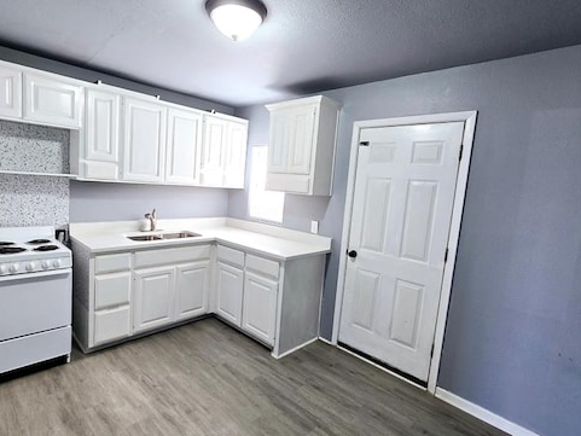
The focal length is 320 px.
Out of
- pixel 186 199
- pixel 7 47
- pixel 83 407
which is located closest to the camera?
pixel 83 407

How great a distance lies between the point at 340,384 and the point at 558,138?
221 centimetres

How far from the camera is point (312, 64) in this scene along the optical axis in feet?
8.22

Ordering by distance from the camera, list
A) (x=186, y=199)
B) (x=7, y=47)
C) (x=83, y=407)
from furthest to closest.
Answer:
(x=186, y=199) > (x=7, y=47) > (x=83, y=407)

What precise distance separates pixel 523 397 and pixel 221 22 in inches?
115

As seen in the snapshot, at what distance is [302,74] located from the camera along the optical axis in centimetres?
273

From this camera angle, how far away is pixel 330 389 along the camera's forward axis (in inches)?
98.2

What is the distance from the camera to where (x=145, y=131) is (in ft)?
9.66

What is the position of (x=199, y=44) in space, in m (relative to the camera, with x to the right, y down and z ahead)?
(-0.63, -1.20, 2.17)

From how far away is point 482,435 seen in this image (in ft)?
7.31

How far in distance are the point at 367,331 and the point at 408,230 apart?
3.24 feet

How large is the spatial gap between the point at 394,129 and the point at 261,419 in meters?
2.38

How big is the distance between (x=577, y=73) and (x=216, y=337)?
326cm

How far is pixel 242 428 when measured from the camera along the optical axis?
6.51 feet

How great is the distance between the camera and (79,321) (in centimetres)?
261

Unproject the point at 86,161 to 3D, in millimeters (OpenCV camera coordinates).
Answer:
(-1751, -485, 2594)

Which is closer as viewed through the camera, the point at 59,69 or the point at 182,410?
the point at 182,410

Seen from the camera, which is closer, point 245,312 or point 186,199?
point 245,312

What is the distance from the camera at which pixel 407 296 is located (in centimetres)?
274

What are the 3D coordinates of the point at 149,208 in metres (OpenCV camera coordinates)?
(-1.55, -0.10, 3.38)

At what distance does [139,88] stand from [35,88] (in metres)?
1.01

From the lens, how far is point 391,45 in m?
2.14

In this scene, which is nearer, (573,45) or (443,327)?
(573,45)
